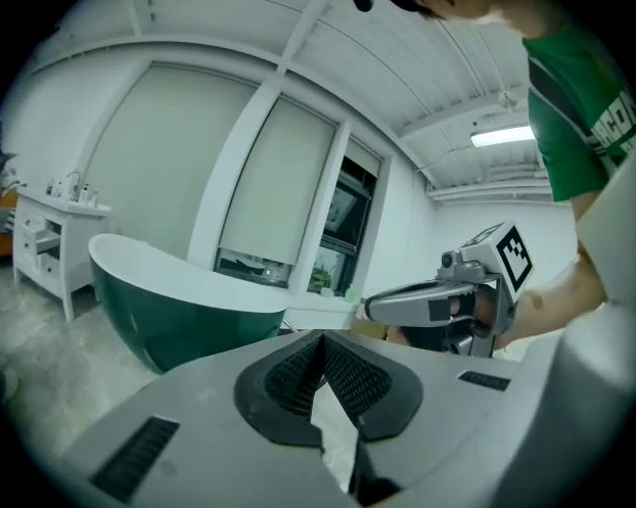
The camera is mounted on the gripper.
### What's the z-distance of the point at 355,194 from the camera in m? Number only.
2.05

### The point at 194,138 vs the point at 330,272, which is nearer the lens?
point at 194,138

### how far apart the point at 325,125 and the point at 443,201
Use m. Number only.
2.47

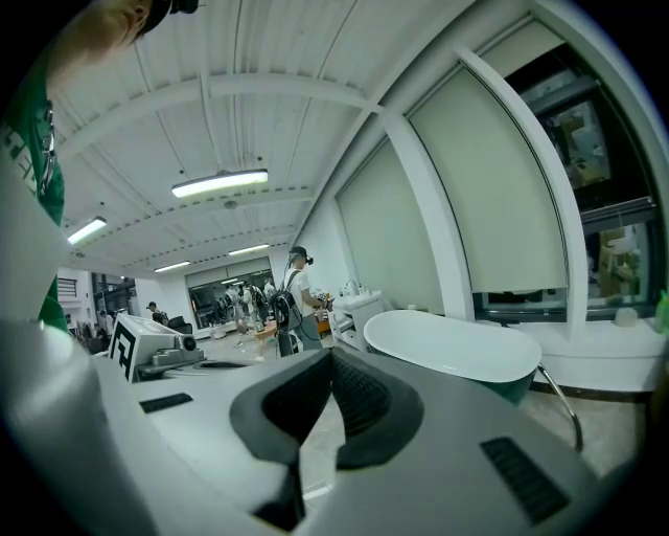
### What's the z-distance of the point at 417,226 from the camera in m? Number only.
1.51

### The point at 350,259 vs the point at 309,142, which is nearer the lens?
point at 309,142

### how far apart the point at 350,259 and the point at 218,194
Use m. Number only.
2.43

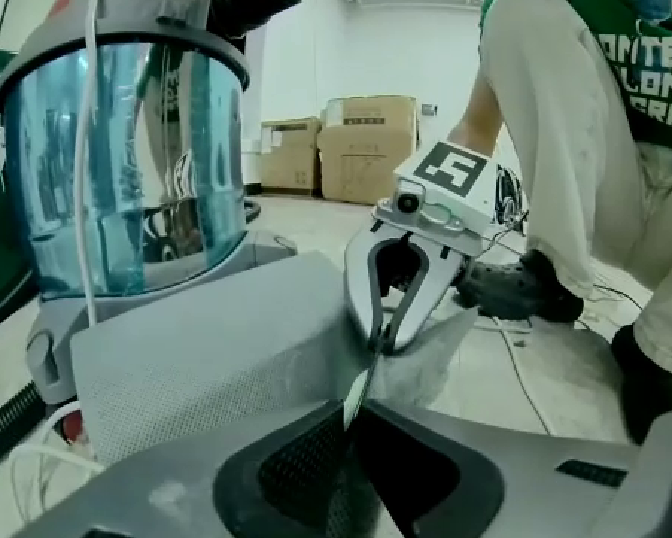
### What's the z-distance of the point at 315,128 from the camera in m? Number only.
1.37

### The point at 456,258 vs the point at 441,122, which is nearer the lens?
point at 456,258

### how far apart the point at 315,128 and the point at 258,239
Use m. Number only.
1.39

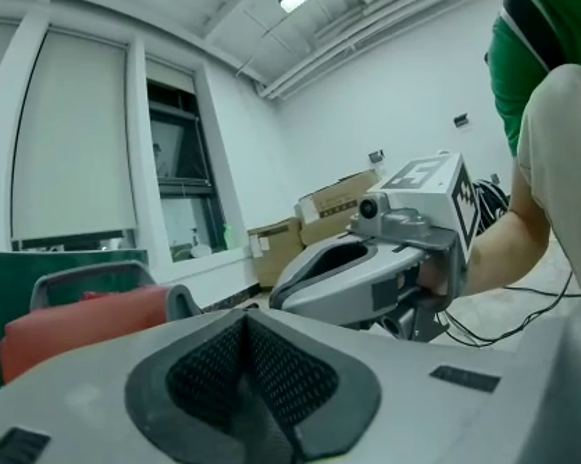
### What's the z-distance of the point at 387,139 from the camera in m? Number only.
2.50

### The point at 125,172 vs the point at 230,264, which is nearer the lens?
point at 125,172

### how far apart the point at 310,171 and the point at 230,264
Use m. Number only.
1.95

